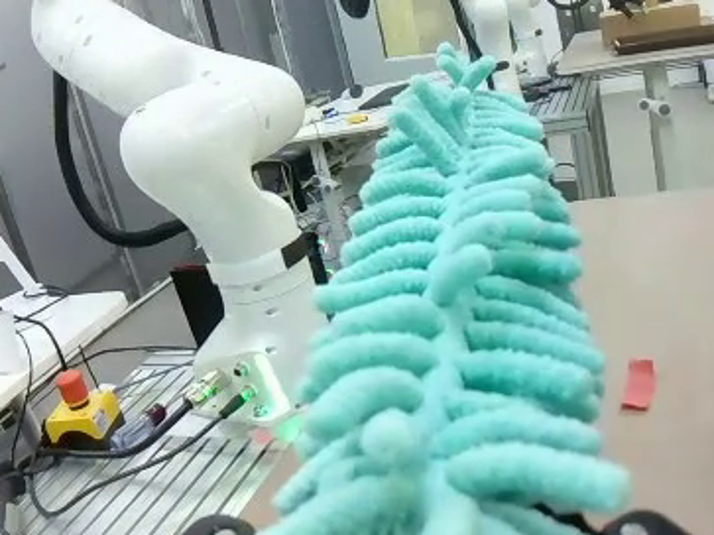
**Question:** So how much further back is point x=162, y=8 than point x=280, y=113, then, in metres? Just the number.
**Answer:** 3.43

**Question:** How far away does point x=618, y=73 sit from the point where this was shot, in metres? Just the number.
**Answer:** 1.94

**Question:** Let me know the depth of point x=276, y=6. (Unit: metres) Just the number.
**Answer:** 5.31

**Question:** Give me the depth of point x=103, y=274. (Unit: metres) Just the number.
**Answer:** 4.49

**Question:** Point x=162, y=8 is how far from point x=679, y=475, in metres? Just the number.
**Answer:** 4.44

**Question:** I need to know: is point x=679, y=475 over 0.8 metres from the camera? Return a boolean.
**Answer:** False

